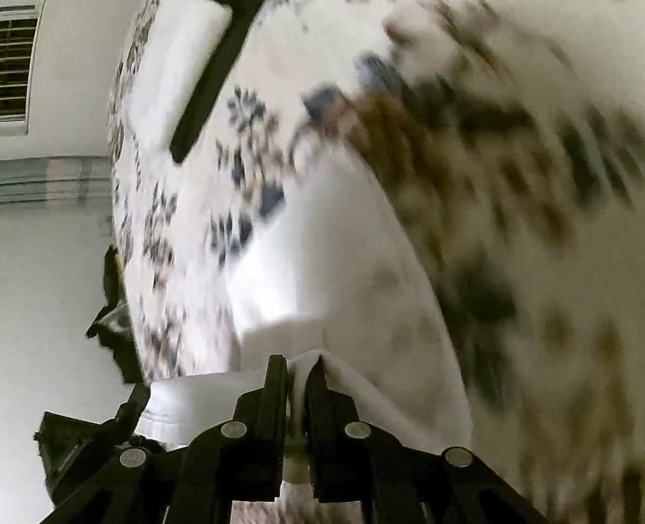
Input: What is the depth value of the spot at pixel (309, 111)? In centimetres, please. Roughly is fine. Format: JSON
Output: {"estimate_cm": 23}
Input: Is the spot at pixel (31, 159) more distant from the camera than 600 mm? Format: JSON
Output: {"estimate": true}
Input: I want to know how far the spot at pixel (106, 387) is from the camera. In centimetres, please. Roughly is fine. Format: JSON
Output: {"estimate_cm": 160}
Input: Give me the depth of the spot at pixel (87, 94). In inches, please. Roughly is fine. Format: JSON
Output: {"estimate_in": 49}
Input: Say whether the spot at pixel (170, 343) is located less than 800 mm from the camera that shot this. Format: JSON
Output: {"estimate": true}
